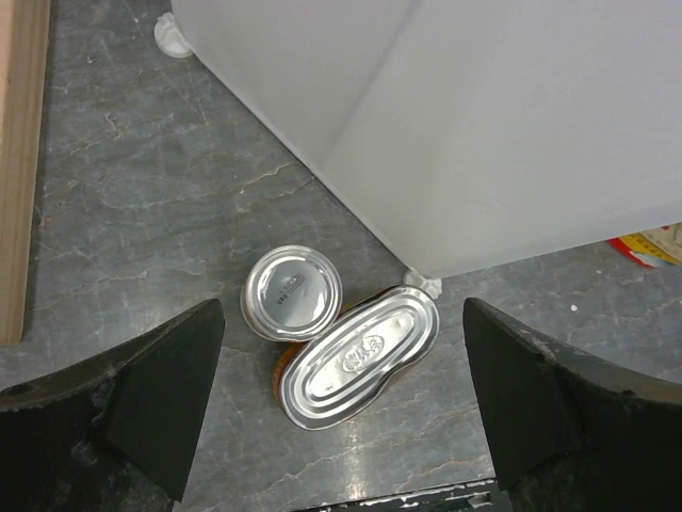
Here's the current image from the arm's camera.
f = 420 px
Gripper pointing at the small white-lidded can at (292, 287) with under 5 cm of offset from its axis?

no

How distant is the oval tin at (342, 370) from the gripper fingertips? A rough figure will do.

about 17 cm

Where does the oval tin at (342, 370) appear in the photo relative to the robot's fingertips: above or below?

below

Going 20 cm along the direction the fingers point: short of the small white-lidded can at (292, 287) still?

no

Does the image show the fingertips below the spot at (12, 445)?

no

